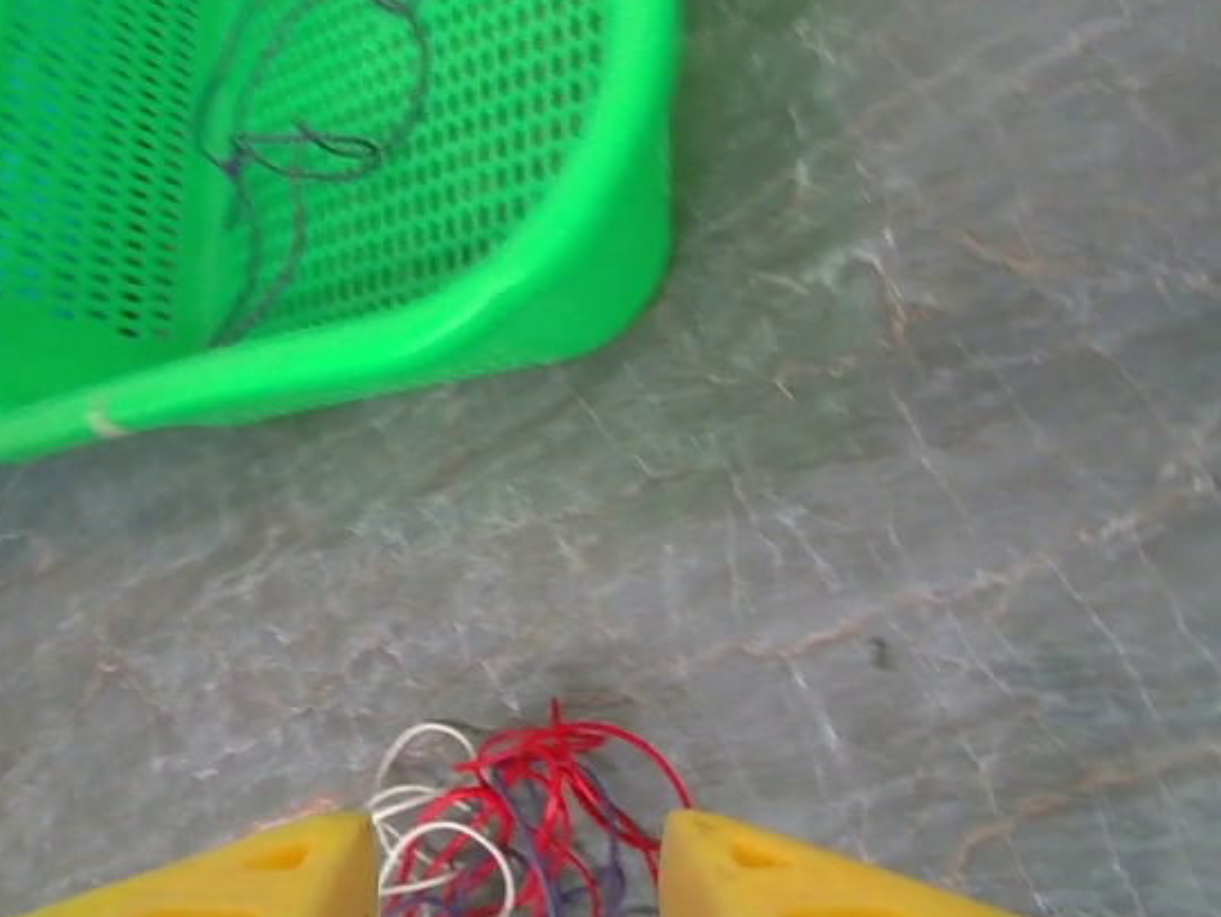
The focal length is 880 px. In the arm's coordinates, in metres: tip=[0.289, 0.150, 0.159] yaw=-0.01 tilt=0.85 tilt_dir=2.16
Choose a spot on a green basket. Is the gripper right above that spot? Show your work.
Green basket: pixel (88, 246)
Spot straight below the gripper: (835, 773)
Gap right in the picture ≈ -0.237 m
Gap up in the picture ≈ 0.182 m
Picture right, in the arm's axes = (cos(yaw), sin(yaw)) = (cos(-0.01), sin(-0.01)) = (1.000, -0.010)
Picture up, in the arm's axes = (-sin(yaw), cos(yaw)) = (0.010, 1.000)
Move = gap right × picture right + gap up × picture up = -0.237 × (1.000, -0.010) + 0.182 × (0.010, 1.000) = (-0.235, 0.184) m
Target = tip + move = (0.289, 0.150) + (-0.235, 0.184) = (0.054, 0.334) m
Distance to move = √((-0.235)² + 0.184²) = 0.298 m
Lined up (within 0.02 m)? 0.298 ≥ 0.02, so no
